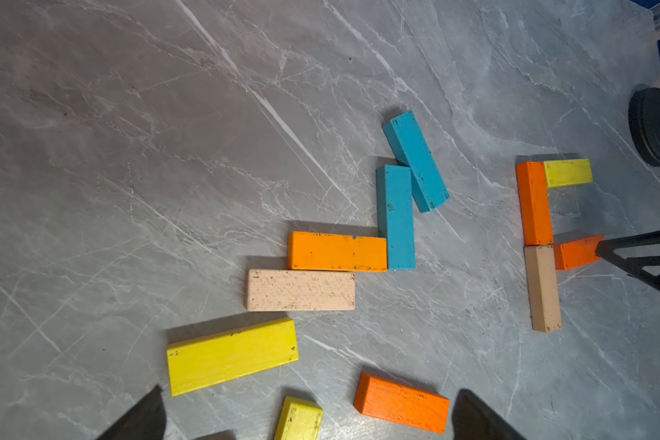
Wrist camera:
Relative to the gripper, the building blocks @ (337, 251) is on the right.
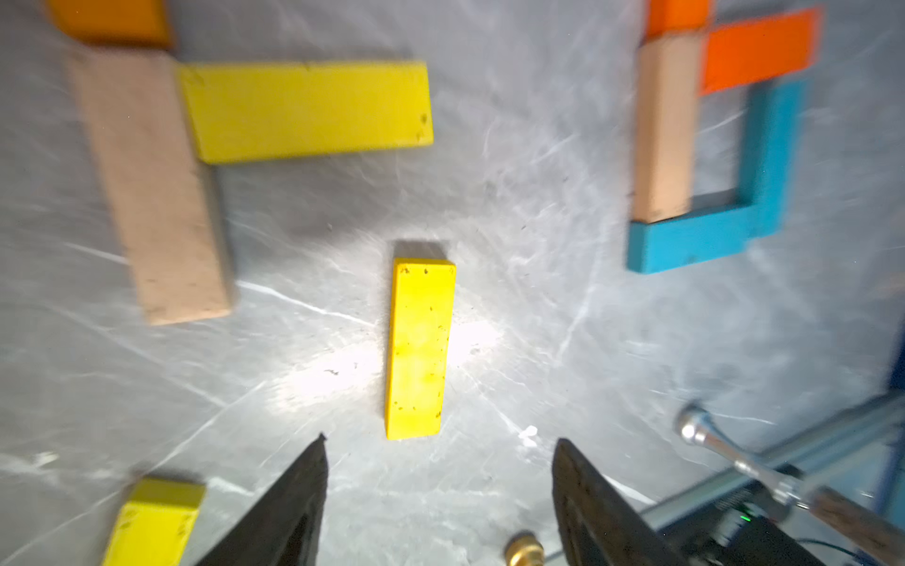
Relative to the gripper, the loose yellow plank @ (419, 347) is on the left.
